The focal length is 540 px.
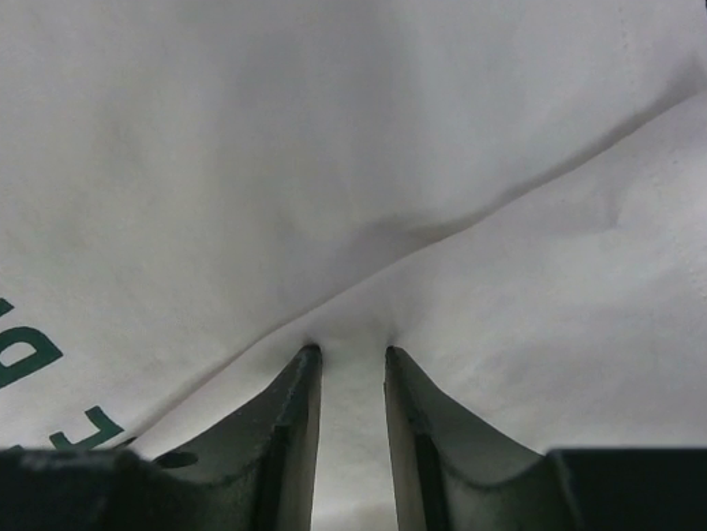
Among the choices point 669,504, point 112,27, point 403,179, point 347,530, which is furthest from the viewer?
point 347,530

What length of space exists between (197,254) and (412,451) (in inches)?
3.05

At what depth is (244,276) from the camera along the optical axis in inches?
5.50

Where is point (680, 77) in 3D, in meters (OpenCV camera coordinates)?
(0.081, -0.047, 0.133)

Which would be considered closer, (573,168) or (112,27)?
(112,27)

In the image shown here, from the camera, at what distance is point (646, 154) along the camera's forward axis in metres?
0.140

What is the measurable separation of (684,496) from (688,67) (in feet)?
0.440

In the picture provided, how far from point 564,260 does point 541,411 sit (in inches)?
2.13

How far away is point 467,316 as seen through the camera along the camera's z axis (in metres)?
0.152

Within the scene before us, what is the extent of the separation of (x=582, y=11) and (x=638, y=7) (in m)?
0.014

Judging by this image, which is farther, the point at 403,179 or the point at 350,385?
the point at 350,385

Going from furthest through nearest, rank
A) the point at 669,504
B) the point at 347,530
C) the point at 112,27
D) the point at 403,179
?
1. the point at 347,530
2. the point at 403,179
3. the point at 112,27
4. the point at 669,504

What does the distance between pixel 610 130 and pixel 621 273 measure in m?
0.041

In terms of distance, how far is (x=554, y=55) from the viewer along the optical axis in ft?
0.417

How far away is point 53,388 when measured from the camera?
0.475 feet

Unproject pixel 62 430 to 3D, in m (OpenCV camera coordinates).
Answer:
(-0.084, 0.048, 0.151)

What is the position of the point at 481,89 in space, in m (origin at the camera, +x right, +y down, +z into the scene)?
(0.030, -0.042, 0.128)

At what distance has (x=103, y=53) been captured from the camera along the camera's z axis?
0.114m

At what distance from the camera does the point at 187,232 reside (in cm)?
13.3

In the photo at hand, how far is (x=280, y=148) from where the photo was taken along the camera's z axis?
0.418ft

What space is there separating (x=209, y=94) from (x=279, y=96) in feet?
0.050

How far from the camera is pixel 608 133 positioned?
0.137 m

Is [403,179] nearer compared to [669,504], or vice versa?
[669,504]
